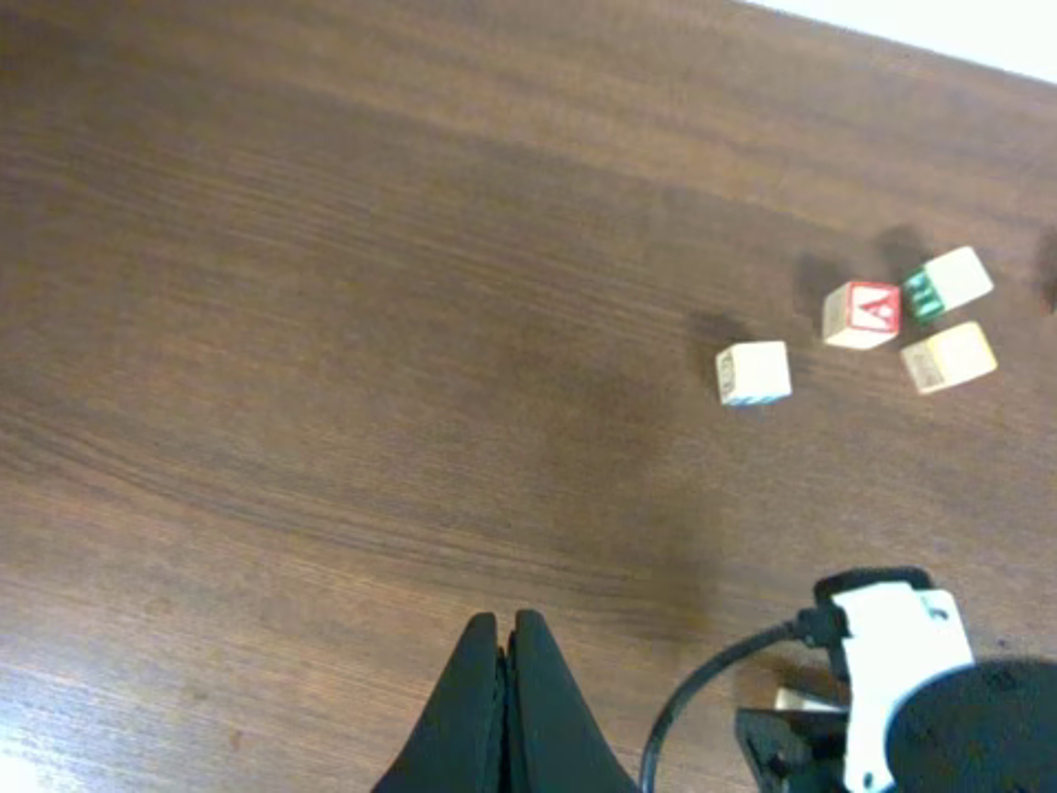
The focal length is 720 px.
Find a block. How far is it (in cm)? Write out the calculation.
Position in the image: (866, 305)
Edge pixels: (861, 283), (861, 349)
Apparent size = 349 - 283 = 66 px
Real size ≈ 4.0 cm
Depth = focal length × real size / apparent size = 720 × 4.0 / 66 = 43.6 cm
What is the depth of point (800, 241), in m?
0.45
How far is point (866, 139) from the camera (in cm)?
46.9
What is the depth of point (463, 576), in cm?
40.6
